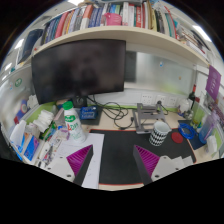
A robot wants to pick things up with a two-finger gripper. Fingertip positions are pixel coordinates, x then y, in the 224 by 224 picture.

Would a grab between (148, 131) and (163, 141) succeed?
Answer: No

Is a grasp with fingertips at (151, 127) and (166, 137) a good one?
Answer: Yes

